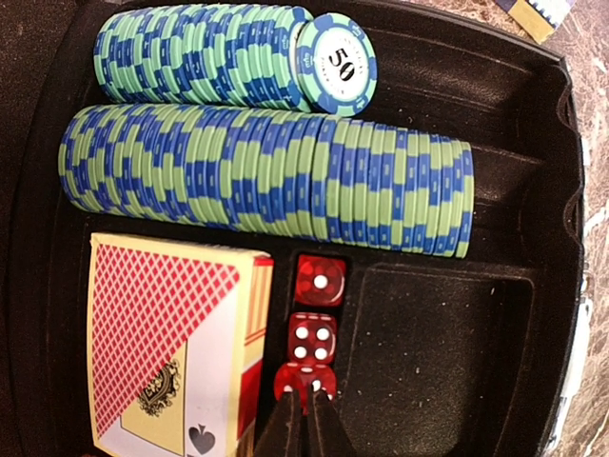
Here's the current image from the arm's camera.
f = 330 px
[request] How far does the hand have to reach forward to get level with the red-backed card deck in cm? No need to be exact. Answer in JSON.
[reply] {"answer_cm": 1}
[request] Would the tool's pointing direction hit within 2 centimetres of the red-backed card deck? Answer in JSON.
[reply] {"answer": false}
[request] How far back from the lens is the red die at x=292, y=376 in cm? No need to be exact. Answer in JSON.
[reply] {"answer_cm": 10}
